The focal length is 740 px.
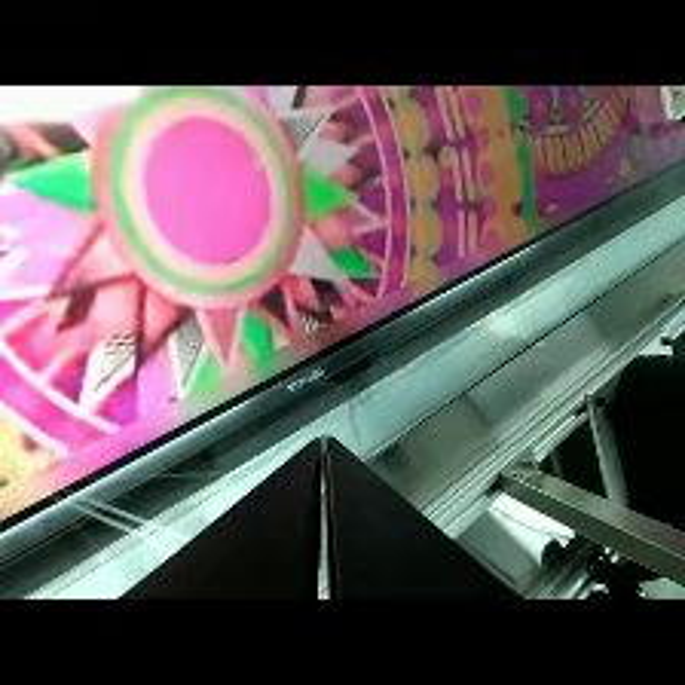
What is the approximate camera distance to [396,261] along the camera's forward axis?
0.475 metres

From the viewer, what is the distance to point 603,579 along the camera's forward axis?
0.587m

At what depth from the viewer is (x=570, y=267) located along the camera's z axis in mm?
610

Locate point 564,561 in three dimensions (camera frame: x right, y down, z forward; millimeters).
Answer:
(190, 161, 569)

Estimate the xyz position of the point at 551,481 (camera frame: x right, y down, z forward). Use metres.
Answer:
(0.159, 0.087, 0.501)

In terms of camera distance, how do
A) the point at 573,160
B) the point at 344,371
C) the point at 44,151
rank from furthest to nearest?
the point at 573,160, the point at 344,371, the point at 44,151

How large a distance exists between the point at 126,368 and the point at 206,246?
0.248ft

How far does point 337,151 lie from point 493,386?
211mm

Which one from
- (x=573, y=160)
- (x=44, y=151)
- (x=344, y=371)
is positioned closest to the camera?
(x=44, y=151)

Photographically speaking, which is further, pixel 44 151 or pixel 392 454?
pixel 392 454

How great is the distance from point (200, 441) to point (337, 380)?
0.351 feet

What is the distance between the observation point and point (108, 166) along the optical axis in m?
0.338

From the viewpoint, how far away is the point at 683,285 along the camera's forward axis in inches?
28.79

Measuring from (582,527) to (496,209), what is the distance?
23.9 centimetres

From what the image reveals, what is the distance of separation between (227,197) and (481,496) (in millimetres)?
265

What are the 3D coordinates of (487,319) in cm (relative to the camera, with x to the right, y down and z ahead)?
(12.2, -2.5, 53.2)

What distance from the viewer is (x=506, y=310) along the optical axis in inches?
21.59

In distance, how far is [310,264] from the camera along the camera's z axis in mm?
423

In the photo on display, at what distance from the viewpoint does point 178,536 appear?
364 mm

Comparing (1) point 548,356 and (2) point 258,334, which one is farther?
(1) point 548,356

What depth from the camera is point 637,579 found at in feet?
1.869

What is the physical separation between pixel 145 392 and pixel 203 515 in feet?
0.231

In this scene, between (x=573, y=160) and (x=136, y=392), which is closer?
(x=136, y=392)
